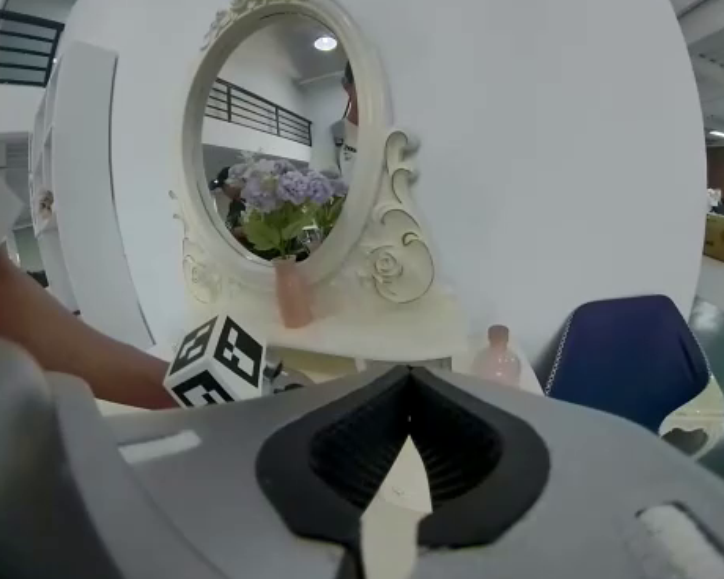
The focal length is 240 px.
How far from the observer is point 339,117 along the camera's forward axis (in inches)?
14.07

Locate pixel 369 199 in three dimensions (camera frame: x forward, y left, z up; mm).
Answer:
(377, -9, 150)

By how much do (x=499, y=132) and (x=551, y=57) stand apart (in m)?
0.188

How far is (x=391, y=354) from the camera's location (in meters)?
0.346

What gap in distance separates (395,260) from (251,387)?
0.286m

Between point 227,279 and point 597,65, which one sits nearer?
point 597,65

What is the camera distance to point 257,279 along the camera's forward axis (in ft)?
1.705

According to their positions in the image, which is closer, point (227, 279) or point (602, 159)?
point (602, 159)

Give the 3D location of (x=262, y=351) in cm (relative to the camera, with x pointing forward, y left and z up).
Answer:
(24.3, 10.3, -6.4)

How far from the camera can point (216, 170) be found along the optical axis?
494 mm

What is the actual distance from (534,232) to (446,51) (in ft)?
1.198

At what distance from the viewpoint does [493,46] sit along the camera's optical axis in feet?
0.767

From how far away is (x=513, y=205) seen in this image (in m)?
0.345

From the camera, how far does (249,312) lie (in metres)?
0.547

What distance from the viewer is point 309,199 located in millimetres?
298

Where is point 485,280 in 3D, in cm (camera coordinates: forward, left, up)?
(41.7, -23.6, 1.2)

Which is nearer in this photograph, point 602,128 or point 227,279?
point 602,128

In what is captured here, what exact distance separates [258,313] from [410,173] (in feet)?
1.411

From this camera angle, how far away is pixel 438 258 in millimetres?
393

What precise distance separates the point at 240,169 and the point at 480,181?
1.294ft

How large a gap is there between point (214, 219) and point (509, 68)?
0.701 meters
